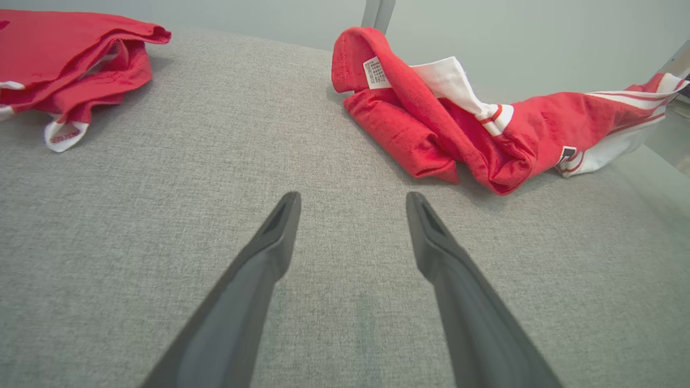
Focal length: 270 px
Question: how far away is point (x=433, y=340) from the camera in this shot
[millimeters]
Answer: 143 millimeters

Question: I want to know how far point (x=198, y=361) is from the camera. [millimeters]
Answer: 53 millimeters

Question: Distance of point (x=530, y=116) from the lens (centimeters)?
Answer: 21.9 centimeters

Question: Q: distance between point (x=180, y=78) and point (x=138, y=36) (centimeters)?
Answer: 4.3 centimeters

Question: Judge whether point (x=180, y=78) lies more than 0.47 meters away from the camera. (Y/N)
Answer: N

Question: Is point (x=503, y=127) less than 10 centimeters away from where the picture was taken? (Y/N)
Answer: N

